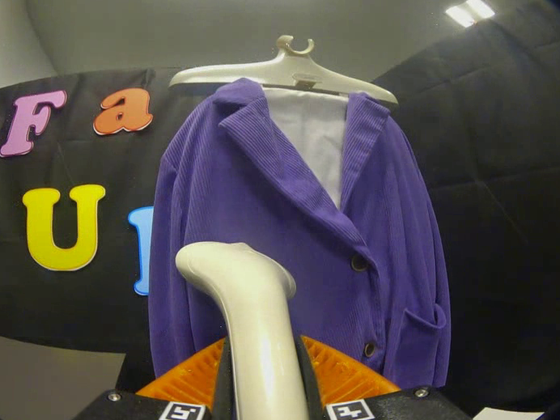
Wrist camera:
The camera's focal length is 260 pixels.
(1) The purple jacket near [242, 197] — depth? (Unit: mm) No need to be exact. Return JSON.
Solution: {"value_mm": 280}
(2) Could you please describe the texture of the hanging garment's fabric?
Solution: The fabric has fine vertical ridges, like corduroy.
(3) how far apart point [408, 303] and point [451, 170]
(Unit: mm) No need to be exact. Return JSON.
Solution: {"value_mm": 618}
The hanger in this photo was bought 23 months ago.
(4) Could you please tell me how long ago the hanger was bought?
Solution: The hanger was bought 23 months ago.
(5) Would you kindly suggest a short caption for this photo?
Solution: Robot gripper facing a purple jacket
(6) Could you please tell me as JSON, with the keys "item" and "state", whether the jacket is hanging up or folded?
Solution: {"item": "jacket", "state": "hanging up"}
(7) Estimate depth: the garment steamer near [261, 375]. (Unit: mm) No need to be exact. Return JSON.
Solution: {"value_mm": 95}
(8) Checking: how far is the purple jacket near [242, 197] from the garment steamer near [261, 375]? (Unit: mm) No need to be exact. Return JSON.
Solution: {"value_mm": 213}
